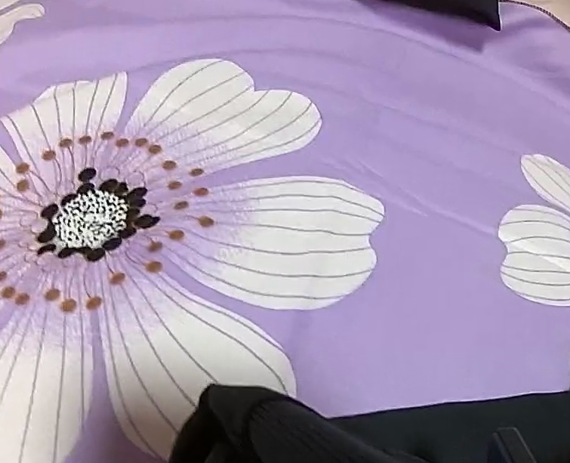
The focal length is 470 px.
Let me know the depth of the spot at <65, 207>.
0.193 meters.
Let me know the depth of the spot at <468, 133>.
0.297 meters.
Let me know the depth of the spot at <350, 155>.
0.249 meters.
Let me know the depth of the spot at <517, 154>.
0.298 meters.
Let me know the depth of the spot at <172, 319>.
0.169 meters.
Let me know the depth of the spot at <262, 119>.
0.250 meters.
I'd like the distance from the camera to the spot at <449, 58>.
0.361 meters.
For the log: distance between the spot at <65, 207> and the spot at <449, 58>?
0.317 meters.
